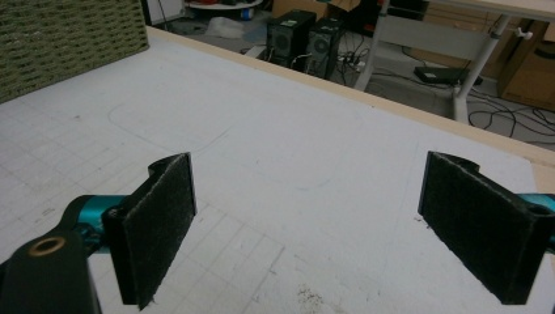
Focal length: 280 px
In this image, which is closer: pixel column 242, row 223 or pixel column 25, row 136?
pixel column 242, row 223
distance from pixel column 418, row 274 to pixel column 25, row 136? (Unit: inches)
16.1 inches
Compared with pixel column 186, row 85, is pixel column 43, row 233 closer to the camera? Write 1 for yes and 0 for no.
1
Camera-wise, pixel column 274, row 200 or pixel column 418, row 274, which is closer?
pixel column 418, row 274
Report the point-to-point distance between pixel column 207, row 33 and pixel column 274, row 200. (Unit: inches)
100.0 inches
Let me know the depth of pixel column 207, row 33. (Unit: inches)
96.9 inches
